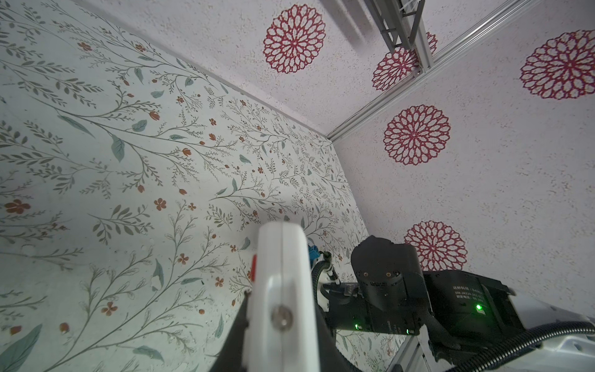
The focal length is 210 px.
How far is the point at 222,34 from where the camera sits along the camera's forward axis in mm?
489

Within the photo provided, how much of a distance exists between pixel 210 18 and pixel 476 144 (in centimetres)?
81.3

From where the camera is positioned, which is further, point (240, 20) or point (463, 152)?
point (463, 152)

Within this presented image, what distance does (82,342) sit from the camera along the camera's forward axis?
19.5 centimetres

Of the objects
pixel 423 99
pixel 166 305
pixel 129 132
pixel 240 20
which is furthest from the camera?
pixel 423 99

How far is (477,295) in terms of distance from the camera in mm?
227

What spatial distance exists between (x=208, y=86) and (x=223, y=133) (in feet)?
0.403

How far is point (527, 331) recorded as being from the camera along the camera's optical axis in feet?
0.658

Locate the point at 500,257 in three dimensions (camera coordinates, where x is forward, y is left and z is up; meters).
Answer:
(0.588, -0.623, -0.195)

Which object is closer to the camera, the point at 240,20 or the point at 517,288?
the point at 240,20

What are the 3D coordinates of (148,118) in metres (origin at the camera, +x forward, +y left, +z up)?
(0.341, 0.215, 0.100)

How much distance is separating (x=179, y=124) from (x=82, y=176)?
17.1 cm

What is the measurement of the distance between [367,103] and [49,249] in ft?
3.093

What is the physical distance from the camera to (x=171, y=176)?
327mm

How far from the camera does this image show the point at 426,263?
0.704 metres

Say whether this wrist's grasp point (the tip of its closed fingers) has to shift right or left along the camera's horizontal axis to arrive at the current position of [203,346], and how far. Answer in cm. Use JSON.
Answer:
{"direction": "left", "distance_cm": 9.5}

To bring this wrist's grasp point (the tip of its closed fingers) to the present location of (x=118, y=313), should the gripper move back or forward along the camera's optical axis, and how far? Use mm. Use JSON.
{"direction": "forward", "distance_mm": 127}

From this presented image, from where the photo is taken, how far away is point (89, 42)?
1.066ft

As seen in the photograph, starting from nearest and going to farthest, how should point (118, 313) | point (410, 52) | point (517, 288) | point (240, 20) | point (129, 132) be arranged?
1. point (118, 313)
2. point (129, 132)
3. point (240, 20)
4. point (517, 288)
5. point (410, 52)

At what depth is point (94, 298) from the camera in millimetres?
212

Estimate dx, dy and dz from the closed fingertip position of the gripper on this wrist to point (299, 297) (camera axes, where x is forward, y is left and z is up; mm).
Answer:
(-40, -6, 23)

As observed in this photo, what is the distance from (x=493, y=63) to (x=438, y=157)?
287 mm

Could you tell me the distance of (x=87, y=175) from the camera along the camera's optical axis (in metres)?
0.251

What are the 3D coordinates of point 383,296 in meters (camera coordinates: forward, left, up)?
(0.219, -0.110, -0.111)

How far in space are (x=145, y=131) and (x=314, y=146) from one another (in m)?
0.557

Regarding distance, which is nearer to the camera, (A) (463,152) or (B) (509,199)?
(B) (509,199)

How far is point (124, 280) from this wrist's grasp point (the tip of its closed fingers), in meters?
0.230
